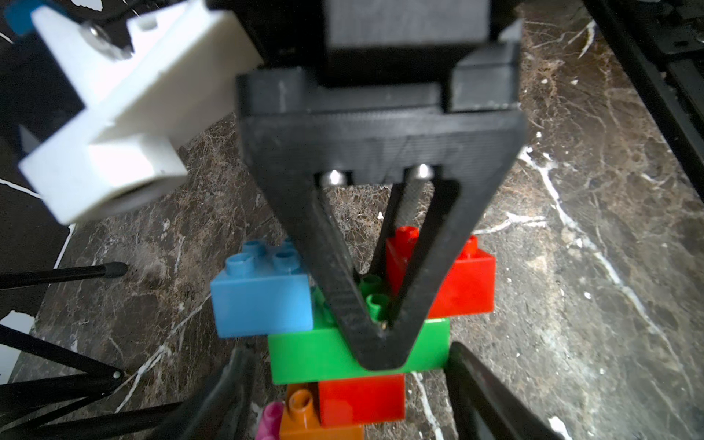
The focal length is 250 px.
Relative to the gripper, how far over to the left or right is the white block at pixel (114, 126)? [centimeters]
left by 6.5 centimeters
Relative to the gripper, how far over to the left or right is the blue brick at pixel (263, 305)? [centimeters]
left by 2.7 centimeters
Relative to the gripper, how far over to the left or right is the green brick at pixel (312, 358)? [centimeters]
left by 1.2 centimeters
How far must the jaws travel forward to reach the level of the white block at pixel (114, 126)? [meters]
0.010 meters
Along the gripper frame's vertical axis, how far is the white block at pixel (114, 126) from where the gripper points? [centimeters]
up by 7.7 centimeters
